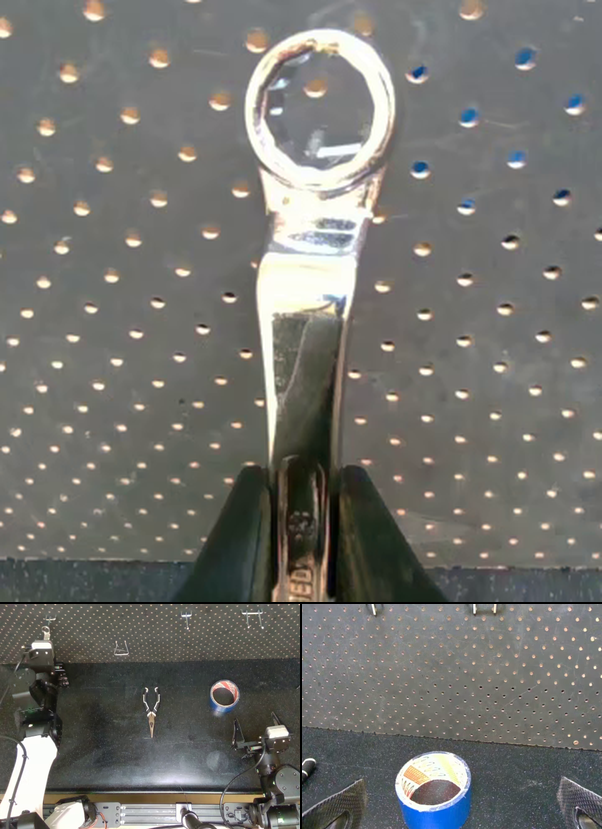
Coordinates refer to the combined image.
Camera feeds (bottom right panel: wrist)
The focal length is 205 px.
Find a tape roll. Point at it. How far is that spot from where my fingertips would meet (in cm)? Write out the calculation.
Where the fingertips would meet: pixel (463, 781), depth ~ 9.9 cm
Tape roll: pixel (436, 813), depth ~ 20.3 cm
Ahead = object depth - fingertip depth = 20.3 - 9.9 = 10.4 cm
Right of the fingertips ~ -2.7 cm
Down from the fingertips ~ 6.4 cm
Straight-line distance = sqrt(ahead**2 + right**2 + down**2) = sqrt(10.4**2 + (-2.7)**2 + 6.4**2) = 12.5 cm
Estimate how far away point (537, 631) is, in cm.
28.5
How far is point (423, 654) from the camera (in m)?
0.326
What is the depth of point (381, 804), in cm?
26.7
